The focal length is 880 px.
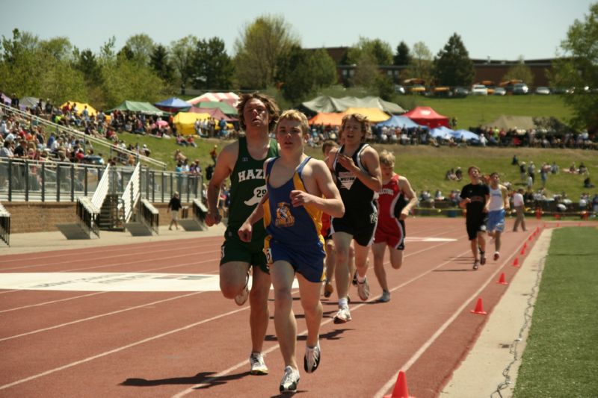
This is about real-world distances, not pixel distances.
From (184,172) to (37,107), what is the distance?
310 inches

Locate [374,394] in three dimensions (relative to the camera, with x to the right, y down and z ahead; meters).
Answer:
(0.54, 1.42, 6.35)

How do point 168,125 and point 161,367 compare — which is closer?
point 161,367

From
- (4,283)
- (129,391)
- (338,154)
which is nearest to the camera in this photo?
(129,391)

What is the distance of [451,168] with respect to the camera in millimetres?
67438

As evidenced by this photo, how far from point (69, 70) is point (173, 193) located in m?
44.4

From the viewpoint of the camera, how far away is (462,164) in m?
68.9

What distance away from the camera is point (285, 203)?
20.9ft

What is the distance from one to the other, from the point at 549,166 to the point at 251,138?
63247 mm

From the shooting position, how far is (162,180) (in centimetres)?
3834

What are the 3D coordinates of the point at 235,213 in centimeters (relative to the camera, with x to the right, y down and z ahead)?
(-50, 12, 699)

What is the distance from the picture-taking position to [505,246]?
27.5 m

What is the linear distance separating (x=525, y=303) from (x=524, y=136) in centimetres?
6598

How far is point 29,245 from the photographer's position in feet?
78.2

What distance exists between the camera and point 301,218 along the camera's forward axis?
6371 mm

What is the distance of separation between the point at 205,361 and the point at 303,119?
2402 millimetres

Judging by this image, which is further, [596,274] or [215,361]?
[596,274]

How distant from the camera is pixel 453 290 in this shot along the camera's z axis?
14.2 metres

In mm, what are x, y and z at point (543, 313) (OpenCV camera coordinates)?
(3114, 1459, 11164)

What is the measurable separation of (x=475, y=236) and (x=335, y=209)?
13.0 meters

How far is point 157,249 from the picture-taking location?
24016 mm

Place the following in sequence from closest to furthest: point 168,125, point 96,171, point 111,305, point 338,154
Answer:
point 338,154, point 111,305, point 96,171, point 168,125

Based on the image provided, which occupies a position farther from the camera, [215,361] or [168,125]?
[168,125]
